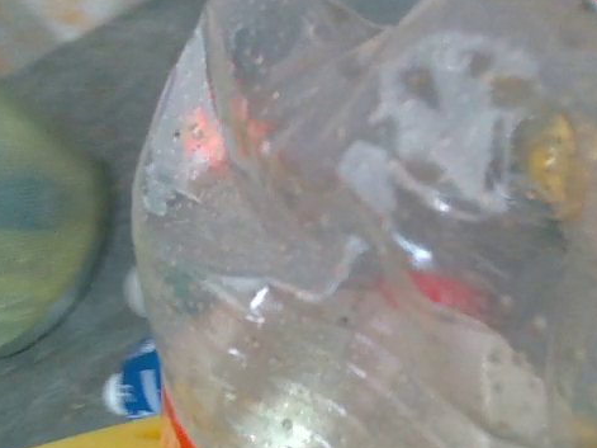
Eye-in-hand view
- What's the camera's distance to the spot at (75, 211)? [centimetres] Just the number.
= 42.2
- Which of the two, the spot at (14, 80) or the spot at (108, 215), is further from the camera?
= spot at (14, 80)
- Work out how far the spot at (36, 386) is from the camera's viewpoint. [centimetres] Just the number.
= 40.9
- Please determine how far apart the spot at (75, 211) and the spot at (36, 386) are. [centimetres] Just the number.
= 14.3
